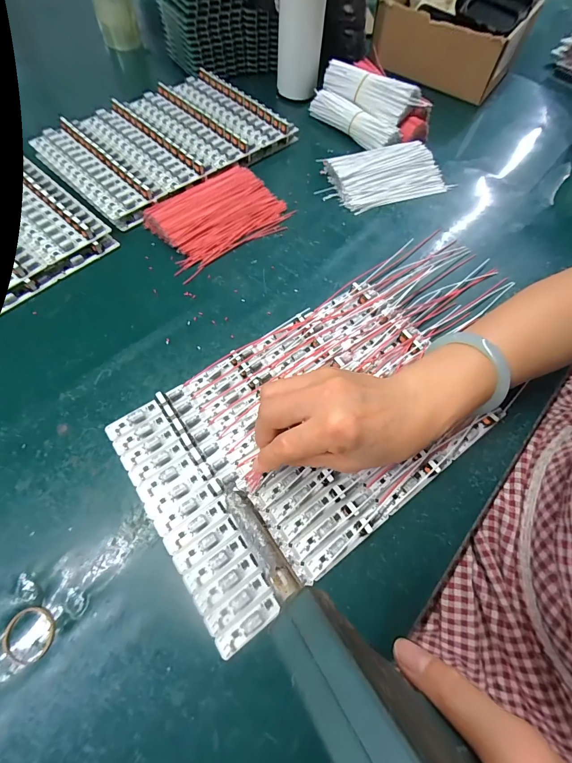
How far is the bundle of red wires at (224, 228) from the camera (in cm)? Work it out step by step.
Edge pixels: (176, 272), (287, 209)
Real size ≈ 15.2 cm
Size in the image = √((287 − 176)² + (272 − 209)²) = 128 px
Focal length ≈ 340 px
Distance from the camera = focal length × real size ÷ size in the image = 340 × 15.2 ÷ 128 = 40.4 cm
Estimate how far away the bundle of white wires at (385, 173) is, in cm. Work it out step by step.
Edge pixels: (324, 198), (441, 173)
Real size ≈ 16.0 cm
Size in the image = √((441 − 324)² + (198 − 173)²) = 120 px
Distance from the camera = focal length × real size ÷ size in the image = 340 × 16.0 ÷ 120 = 45.3 cm
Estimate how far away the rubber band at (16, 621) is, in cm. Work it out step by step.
Edge pixels: (29, 606), (29, 665)
Real size ≈ 3.8 cm
Size in the image = 665 − 606 = 59 px
Distance from the camera = focal length × real size ÷ size in the image = 340 × 3.8 ÷ 59 = 21.9 cm
